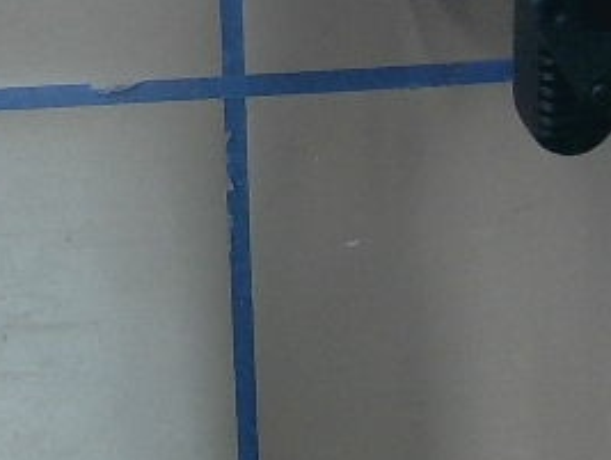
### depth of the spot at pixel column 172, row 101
48.1cm

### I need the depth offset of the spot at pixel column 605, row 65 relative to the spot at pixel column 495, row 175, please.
-23.0cm

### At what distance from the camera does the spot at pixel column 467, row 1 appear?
49.2cm

